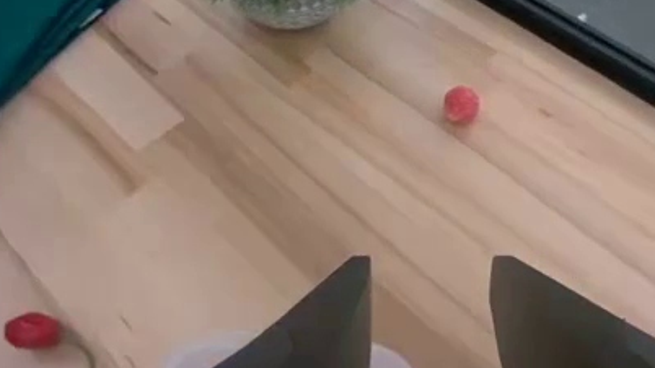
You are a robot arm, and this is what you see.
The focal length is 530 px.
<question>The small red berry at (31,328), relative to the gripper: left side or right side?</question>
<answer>Left, judging by the image.</answer>
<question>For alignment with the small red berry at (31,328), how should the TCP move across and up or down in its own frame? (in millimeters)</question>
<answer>Move the gripper 201 millimeters left and 115 millimeters down.</answer>
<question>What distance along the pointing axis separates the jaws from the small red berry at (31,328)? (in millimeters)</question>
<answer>The small red berry at (31,328): 139 millimeters.</answer>
